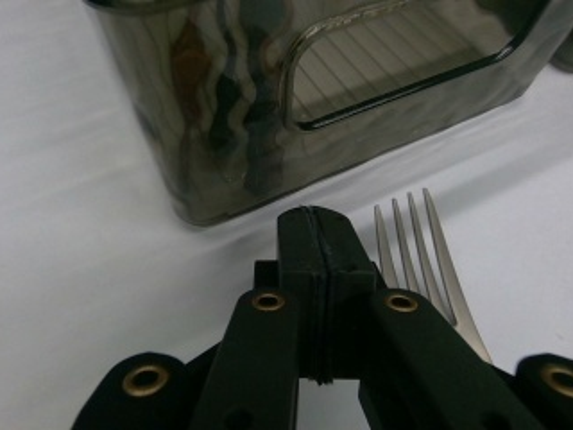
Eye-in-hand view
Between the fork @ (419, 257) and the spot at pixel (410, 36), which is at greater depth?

The fork @ (419, 257).

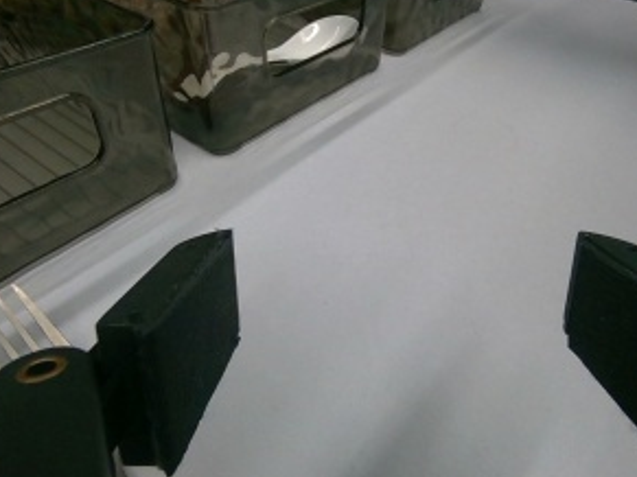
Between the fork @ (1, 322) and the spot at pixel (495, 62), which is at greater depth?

The spot at pixel (495, 62).

